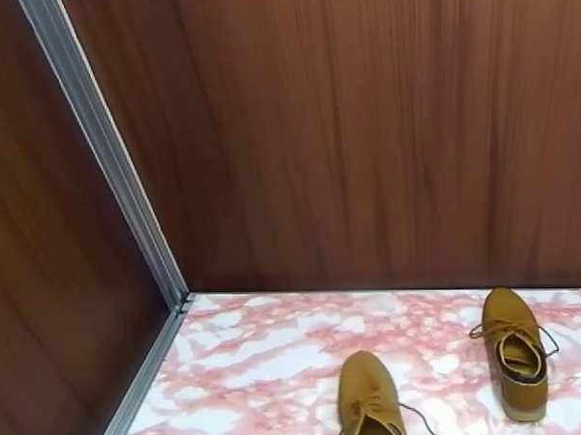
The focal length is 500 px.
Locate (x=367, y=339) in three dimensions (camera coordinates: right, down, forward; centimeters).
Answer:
(13.7, 22.1, 89.7)

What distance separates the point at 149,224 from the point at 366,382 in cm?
51.0

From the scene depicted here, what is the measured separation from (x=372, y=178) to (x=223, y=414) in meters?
0.454

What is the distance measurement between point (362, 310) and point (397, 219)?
0.620 ft

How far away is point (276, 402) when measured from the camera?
83.4cm

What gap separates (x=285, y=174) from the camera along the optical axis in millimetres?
912

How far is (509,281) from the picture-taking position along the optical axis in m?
0.927

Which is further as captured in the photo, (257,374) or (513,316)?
(257,374)

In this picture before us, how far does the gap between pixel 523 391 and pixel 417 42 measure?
0.530 metres

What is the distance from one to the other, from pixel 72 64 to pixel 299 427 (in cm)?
63.7

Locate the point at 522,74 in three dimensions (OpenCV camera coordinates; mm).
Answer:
(343, -217, 702)

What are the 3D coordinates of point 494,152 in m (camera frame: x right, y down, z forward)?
(0.336, -0.111, 0.790)

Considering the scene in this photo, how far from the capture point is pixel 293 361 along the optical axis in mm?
896

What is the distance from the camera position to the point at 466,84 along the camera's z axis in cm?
73.3

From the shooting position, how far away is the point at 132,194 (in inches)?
38.36

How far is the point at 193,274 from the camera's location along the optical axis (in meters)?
1.101

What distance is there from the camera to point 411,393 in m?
0.781

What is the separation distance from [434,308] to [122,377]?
0.581m

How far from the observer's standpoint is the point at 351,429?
2.236 feet
